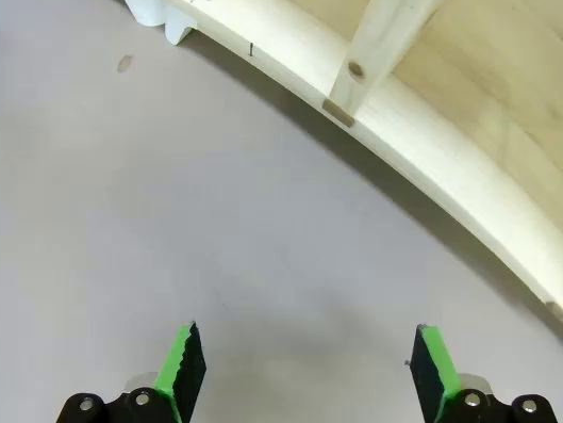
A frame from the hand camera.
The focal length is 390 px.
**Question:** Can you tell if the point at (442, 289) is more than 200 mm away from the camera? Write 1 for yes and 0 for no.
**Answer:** 1

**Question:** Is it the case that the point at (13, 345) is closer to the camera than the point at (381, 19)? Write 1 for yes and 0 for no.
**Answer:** 0

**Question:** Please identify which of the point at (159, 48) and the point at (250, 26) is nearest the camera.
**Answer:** the point at (250, 26)

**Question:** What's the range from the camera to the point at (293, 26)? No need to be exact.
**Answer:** about 214 mm

